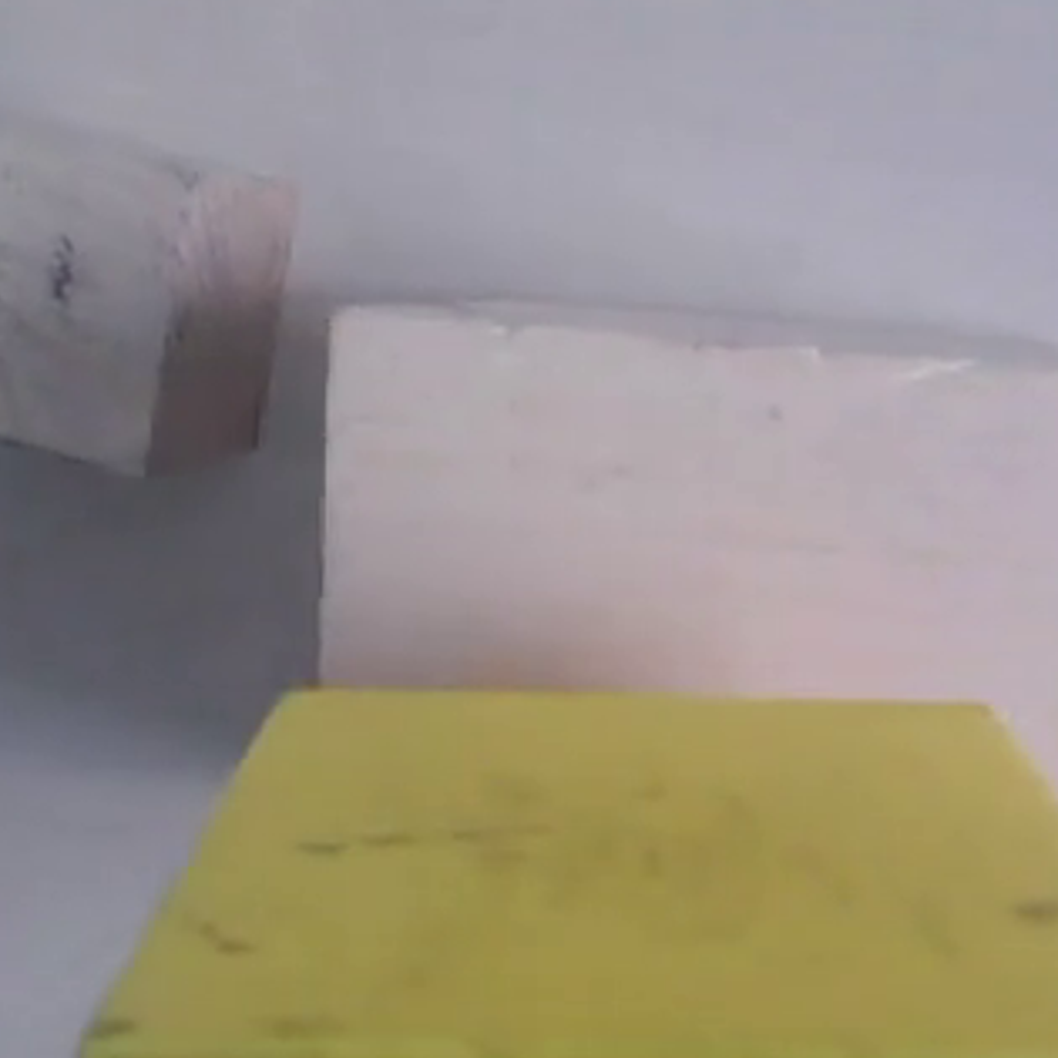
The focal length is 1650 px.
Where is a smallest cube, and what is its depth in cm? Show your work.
Location: (75, 287)
Edge pixels: (38, 444), (102, 138)
Span in the image = √((102 − 38)² + (444 − 138)²) = 313 px
True span ≈ 3.9 cm
Depth = focal length × true span / span in the image = 1650 × 3.9 / 313 = 20.6 cm
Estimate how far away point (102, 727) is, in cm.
26.7
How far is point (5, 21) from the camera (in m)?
0.24
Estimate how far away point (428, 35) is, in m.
0.23
